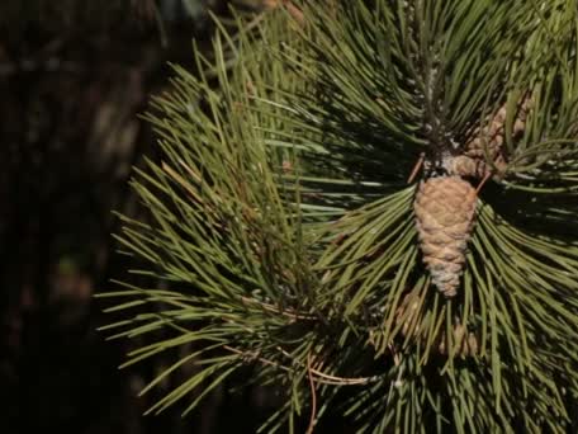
Query: Can I get the width of the brown pine cone at x=445, y=227 (cm)?
Result: Around 2.8 cm.
Query: How big is the brown pine cone at x=445, y=227 along its longest side (cm)?
Result: Around 6.3 cm.
Query: How far away from the viewer does the brown pine cone at x=445, y=227 sit (cm)?
Result: Around 95.2 cm.
